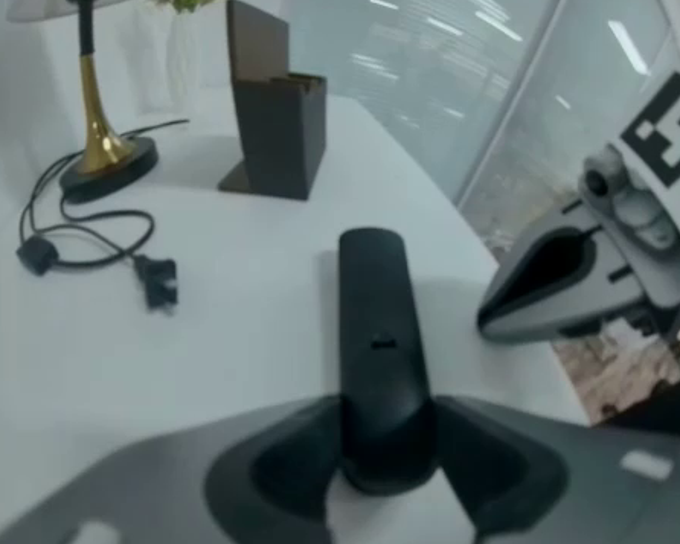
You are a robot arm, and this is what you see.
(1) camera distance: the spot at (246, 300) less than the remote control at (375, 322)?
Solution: No
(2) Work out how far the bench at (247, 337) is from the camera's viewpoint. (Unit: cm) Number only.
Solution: 12.4
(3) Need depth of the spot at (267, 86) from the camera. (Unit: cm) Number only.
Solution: 14.7
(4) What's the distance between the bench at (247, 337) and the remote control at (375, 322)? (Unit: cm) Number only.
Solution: 7.1
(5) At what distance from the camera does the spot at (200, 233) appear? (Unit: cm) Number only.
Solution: 17.5
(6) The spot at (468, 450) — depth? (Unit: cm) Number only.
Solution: 5.6
